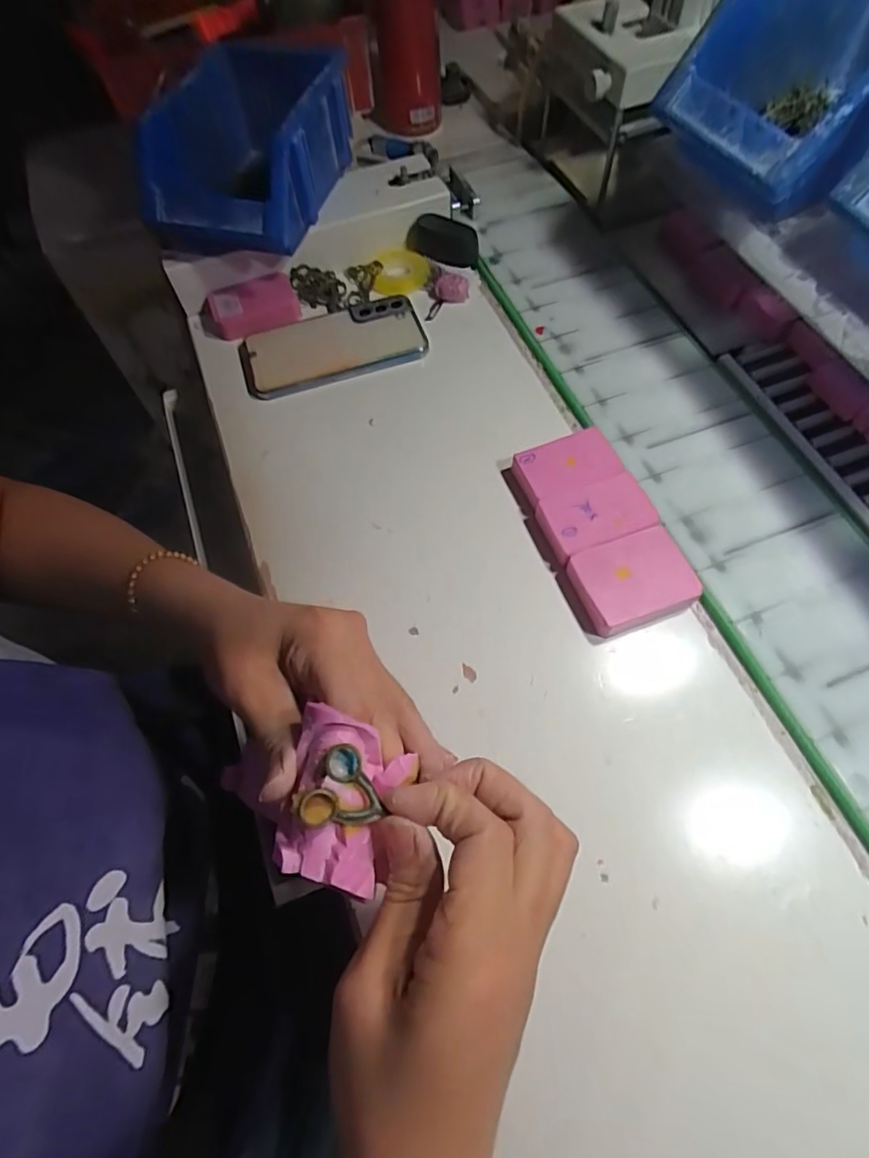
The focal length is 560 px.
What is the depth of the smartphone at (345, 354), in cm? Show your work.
Edge pixels: (242, 372), (421, 323)
Real size across the line of sight ≈ 15.5 cm
Size in the image = √((421 - 242)² + (372 - 323)²) = 186 px
Distance = focal length · real size / size in the image = 560 · 15.5 / 186 = 46.7 cm
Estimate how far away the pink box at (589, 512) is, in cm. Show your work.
Edge pixels: (544, 536), (644, 492)
Real size across the line of sight ≈ 7.4 cm
Size in the image = √((644 - 544)² + (536 - 492)²) = 109 px
Distance = focal length · real size / size in the image = 560 · 7.4 / 109 = 38.0 cm
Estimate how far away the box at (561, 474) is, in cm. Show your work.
Edge pixels: (518, 485), (611, 445)
Real size across the line of sight ≈ 7.1 cm
Size in the image = √((611 - 518)² + (485 - 445)²) = 101 px
Distance = focal length · real size / size in the image = 560 · 7.1 / 101 = 39.4 cm
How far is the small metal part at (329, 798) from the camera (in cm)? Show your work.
Edge pixels: (293, 811), (385, 811)
Real size across the line of sight ≈ 3.4 cm
Size in the image = 385 - 293 = 92 px
Distance = focal length · real size / size in the image = 560 · 3.4 / 92 = 20.7 cm
